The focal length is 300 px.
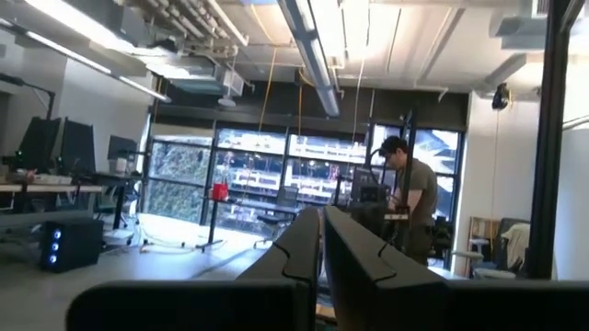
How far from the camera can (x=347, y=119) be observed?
192.58 inches

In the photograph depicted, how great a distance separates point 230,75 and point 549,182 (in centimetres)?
492.6

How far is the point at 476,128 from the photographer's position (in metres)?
4.293

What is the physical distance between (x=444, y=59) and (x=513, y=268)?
103.39 inches

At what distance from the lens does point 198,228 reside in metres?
5.168

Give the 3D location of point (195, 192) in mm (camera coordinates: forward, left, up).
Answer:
(5324, 1803, -433)

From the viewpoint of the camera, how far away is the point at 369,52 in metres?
3.879

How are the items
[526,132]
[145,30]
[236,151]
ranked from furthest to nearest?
[236,151] > [526,132] > [145,30]

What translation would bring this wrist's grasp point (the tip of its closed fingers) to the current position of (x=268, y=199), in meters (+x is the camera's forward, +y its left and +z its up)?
(4.900, 0.482, -0.510)

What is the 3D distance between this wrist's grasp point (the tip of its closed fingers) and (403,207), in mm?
611

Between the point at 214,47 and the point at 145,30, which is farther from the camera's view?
the point at 214,47

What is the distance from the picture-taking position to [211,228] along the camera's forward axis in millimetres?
5013

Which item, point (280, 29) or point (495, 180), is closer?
point (280, 29)

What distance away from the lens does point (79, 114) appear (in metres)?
4.545

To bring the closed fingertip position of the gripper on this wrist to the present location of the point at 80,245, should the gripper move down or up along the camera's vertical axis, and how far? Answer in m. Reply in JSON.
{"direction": "down", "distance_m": 0.851}

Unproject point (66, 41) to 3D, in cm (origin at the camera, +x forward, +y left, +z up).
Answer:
(402.8, 313.9, 173.2)

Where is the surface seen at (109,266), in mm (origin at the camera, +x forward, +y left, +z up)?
(3460, 2196, -1147)

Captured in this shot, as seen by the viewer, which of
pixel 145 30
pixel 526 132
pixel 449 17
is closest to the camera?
pixel 449 17

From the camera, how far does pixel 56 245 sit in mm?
3125

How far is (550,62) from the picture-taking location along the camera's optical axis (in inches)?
28.43

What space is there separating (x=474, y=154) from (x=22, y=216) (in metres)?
5.553

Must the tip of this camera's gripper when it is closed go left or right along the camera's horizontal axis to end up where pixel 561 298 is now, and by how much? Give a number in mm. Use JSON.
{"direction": "right", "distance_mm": 22}

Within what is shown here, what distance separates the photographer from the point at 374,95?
4837 millimetres

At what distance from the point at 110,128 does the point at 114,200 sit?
123.8cm

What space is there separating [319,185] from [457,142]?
219.0cm

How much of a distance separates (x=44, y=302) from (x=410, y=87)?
501.7cm

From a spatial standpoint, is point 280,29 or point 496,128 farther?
point 496,128
